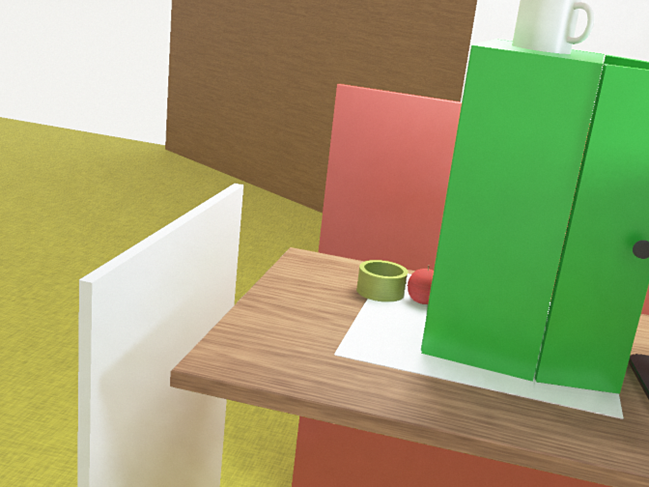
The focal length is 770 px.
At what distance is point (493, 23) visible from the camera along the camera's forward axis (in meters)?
2.676

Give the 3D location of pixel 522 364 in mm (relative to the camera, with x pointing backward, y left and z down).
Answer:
(-1202, -311, 190)

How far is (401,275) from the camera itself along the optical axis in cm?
144.7

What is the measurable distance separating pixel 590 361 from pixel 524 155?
1.112ft

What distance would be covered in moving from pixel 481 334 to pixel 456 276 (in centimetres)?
10.2

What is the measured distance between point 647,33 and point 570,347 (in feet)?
5.853

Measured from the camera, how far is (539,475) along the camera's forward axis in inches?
81.13

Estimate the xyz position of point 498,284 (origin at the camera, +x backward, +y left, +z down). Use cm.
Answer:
(-118.0, -26.8, 6.3)

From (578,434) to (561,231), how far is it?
29.0 centimetres

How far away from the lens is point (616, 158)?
42.39 inches

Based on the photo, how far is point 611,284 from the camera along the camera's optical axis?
113.5 centimetres

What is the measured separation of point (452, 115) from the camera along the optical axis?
1840mm

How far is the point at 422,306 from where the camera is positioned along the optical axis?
1.441m

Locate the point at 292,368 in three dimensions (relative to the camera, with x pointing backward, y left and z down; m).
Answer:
(-1.166, 0.048, 0.188)

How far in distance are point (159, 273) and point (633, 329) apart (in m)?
0.770

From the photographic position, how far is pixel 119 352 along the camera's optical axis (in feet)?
4.028

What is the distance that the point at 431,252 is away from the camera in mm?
1953
